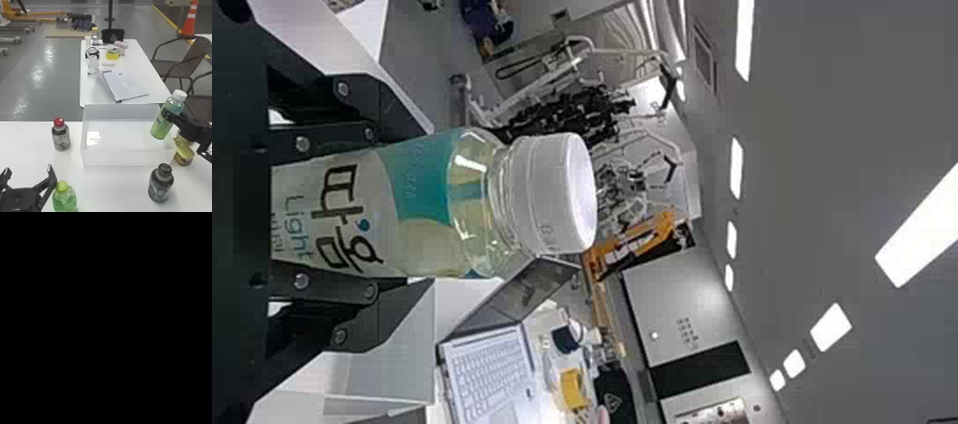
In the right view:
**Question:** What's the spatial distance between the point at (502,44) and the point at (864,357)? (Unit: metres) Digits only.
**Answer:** 5.11

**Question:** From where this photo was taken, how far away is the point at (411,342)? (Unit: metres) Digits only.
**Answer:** 0.35

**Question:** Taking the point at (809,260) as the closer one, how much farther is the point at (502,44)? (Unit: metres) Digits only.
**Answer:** 0.63

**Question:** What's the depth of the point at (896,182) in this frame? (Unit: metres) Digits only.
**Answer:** 2.49

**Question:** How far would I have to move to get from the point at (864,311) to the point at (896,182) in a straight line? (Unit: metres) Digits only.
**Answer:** 1.41

